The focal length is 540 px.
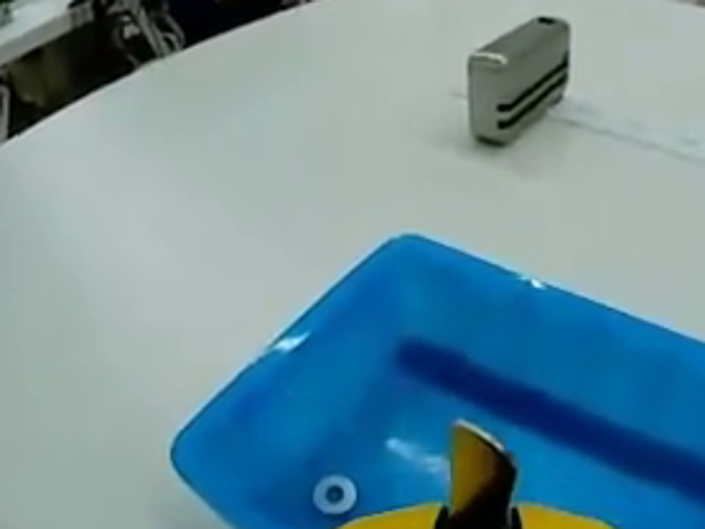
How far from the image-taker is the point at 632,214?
27.9cm

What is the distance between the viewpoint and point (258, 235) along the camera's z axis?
315mm

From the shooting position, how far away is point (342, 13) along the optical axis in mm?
712

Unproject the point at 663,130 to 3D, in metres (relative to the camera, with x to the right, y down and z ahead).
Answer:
(0.232, -0.103, 0.350)

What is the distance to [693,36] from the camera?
53.1 cm

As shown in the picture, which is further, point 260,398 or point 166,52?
point 166,52

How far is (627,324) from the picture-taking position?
6.12 inches

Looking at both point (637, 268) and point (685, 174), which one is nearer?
point (637, 268)

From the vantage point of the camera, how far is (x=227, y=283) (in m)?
0.28

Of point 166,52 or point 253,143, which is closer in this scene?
point 253,143

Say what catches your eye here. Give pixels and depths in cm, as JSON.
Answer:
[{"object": "washer", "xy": [334, 492], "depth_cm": 18.1}, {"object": "tweezers", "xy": [479, 487], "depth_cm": 8.8}, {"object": "container", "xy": [619, 420], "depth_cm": 17.2}]

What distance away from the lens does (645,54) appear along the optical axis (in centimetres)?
48.3

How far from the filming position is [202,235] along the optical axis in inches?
12.75

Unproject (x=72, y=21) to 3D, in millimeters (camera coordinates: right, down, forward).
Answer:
(-1103, -866, 1681)

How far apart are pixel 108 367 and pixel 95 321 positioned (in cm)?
4.0

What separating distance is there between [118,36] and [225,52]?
158.5 cm

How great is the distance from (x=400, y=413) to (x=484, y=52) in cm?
24.0

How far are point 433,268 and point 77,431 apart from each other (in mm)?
180
